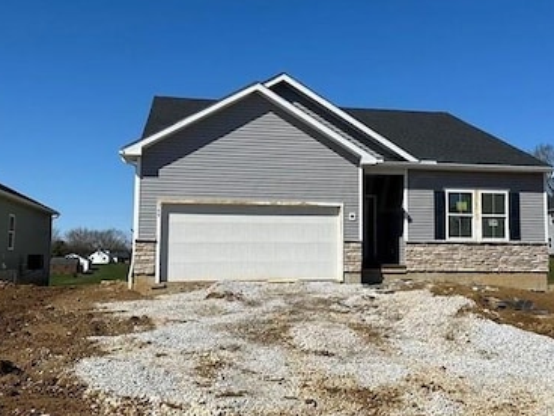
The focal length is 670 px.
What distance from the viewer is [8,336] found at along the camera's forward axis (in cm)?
1067

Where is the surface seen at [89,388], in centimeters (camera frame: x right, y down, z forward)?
(-200, 194, 751)

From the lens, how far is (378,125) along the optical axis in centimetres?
2169

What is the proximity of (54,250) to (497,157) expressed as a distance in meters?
45.0

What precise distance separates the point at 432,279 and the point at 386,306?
18.3 ft

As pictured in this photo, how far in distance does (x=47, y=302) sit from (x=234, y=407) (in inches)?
362

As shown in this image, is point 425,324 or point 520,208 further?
point 520,208

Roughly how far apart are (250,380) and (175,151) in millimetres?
10399

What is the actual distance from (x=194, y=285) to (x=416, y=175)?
22.7ft

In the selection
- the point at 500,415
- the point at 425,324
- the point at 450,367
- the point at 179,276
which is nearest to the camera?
the point at 500,415

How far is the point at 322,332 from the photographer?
1085 centimetres

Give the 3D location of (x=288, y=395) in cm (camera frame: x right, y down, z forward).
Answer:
(13, 204, 738)

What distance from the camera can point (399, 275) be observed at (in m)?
18.6

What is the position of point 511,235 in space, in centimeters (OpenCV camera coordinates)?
(685, 82, 1906)

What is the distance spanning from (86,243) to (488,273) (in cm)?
6146

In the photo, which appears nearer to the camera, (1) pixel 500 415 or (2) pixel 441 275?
(1) pixel 500 415

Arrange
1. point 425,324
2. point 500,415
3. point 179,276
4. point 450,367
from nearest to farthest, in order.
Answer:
1. point 500,415
2. point 450,367
3. point 425,324
4. point 179,276

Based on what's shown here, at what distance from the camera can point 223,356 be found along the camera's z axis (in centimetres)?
917

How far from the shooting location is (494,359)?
357 inches

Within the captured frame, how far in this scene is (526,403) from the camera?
279 inches

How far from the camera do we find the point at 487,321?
37.3ft

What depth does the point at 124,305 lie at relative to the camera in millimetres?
14103
